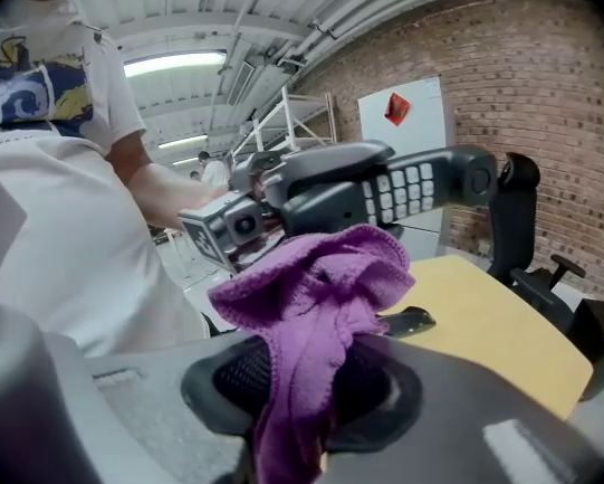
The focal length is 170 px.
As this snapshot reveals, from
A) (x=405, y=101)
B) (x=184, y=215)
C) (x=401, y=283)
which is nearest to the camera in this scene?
(x=401, y=283)

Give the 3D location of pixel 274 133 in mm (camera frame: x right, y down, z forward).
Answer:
(-464, -1804, 2524)

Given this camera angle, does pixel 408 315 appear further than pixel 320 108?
No

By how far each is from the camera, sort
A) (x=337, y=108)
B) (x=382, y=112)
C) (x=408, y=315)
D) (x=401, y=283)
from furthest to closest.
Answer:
(x=337, y=108), (x=382, y=112), (x=408, y=315), (x=401, y=283)

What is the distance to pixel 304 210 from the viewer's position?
108 millimetres

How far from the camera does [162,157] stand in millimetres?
3785

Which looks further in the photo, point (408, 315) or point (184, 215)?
point (408, 315)

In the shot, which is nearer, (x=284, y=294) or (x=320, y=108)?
(x=284, y=294)

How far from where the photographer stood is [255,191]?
0.470 feet

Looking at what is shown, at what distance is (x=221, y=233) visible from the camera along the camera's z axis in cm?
12.2

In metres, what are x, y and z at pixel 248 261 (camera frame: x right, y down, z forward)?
(-0.045, 0.016, 0.138)

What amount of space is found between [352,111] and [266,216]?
1966mm

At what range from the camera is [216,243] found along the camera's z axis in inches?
4.82

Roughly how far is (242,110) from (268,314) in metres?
4.014

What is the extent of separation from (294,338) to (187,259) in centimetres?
329.5

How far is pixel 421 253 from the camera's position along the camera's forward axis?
2.937 feet

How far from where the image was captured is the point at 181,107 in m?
2.040

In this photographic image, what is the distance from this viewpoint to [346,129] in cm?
162.9

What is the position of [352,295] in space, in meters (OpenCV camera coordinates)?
(0.027, 0.029, 0.087)

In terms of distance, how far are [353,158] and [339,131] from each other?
206.3cm

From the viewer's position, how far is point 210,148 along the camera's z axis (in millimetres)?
4552

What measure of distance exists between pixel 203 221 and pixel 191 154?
19.300 feet

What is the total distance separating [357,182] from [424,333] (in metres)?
0.363
